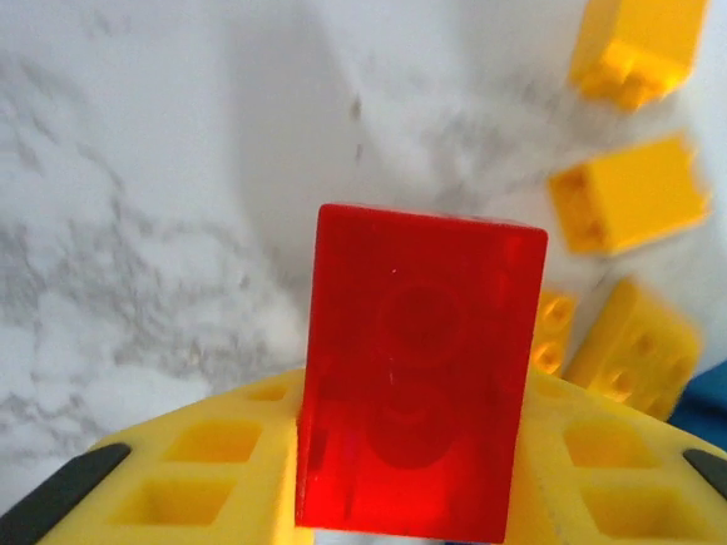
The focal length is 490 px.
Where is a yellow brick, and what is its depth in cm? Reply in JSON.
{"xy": [624, 199], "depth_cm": 16.2}
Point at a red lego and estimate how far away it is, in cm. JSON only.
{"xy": [424, 300], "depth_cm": 6.9}
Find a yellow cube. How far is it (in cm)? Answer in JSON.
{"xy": [639, 353], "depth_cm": 17.0}
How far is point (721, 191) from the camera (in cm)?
20.3
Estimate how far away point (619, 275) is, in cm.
19.4
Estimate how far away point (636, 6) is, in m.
0.167
